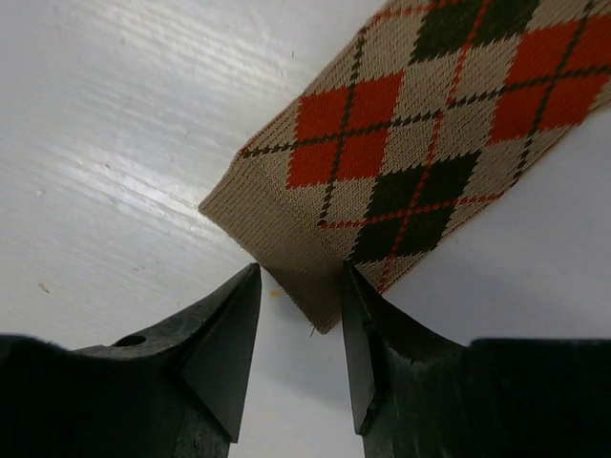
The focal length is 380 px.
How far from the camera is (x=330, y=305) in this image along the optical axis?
0.511 ft

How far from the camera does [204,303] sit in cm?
10.2

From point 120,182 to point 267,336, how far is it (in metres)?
0.09

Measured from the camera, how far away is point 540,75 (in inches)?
4.84

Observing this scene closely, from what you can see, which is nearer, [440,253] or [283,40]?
[283,40]

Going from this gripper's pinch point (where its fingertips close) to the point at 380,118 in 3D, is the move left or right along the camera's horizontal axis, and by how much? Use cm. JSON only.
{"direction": "right", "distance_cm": 2.9}

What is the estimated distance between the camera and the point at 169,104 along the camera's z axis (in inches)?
5.55

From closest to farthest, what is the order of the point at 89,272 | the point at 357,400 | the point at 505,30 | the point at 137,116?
the point at 357,400 → the point at 505,30 → the point at 137,116 → the point at 89,272

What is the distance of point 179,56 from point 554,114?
5.26 inches

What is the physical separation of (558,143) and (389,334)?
0.10 meters

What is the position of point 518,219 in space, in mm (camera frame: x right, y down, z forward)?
(80, -3, 146)

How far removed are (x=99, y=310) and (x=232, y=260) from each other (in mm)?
70

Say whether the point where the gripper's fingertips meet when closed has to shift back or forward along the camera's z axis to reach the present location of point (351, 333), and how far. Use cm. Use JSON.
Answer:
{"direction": "back", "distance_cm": 3.9}

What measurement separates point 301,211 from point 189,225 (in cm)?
4.9

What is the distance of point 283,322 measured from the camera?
0.547 ft

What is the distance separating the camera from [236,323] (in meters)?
0.11

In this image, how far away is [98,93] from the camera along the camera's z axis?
142 mm

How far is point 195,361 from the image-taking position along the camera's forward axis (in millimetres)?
72

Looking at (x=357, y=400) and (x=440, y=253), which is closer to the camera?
(x=357, y=400)

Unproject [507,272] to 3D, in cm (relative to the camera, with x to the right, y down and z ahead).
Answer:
(7.9, 1.8, 15.2)

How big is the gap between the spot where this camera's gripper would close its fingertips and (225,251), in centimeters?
3.4

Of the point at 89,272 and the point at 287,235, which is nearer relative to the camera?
the point at 287,235

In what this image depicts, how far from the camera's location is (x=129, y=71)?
13.9cm

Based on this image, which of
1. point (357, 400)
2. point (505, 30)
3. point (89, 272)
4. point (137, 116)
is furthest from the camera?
point (89, 272)

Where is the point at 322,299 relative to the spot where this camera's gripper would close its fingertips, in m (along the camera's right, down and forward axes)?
(0.009, 0.011, 0.005)

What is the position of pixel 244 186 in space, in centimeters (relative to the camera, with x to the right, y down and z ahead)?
(-2.5, -1.5, 14.0)

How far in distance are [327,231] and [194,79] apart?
75mm
